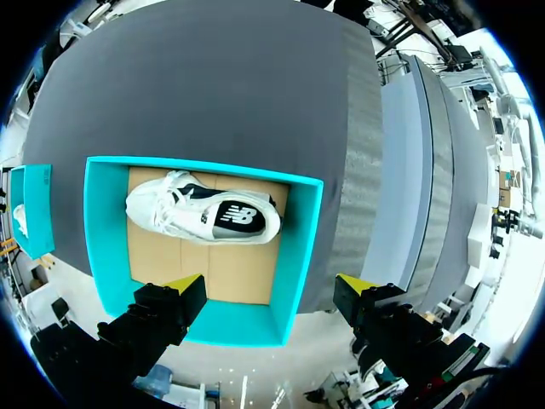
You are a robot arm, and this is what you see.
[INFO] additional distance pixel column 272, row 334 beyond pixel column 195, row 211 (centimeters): 5.4
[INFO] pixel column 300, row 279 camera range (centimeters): 24.8
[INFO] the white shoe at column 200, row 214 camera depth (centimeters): 23.5
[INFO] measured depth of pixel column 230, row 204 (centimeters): 30.4
